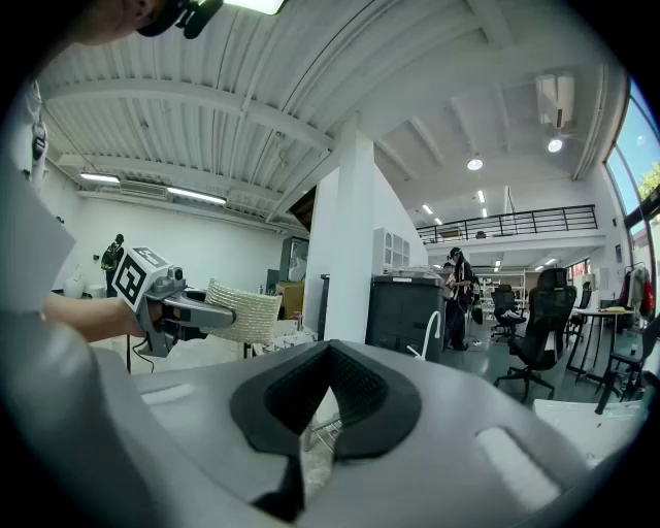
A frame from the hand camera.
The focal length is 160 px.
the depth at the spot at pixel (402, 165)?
4.42m.
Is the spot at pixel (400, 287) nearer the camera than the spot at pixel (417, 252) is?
Yes.
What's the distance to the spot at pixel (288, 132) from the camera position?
1.20m.
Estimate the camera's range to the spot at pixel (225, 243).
3.12m.
